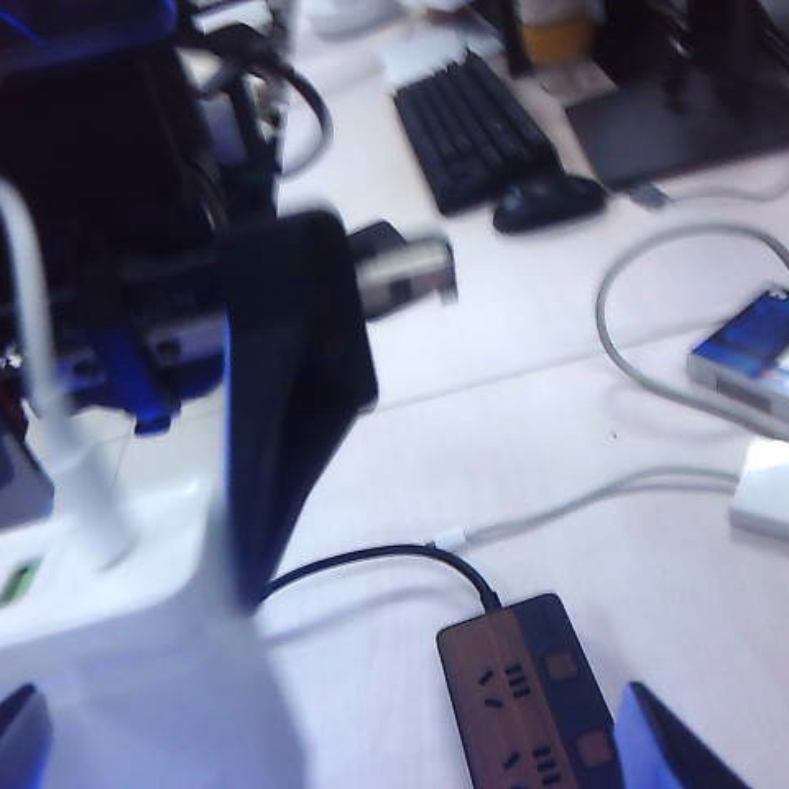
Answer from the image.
**Is the strip left or right of the gripper, and by how much, in cm?**
For the strip: 6.9 centimeters right.

**What advance is still needed to bring the fingertips level with the strip, in cm?**
Around 17.1 centimeters forward.

**need the TCP aimed at the strip, camera frame up or down?**
Needs to go down.

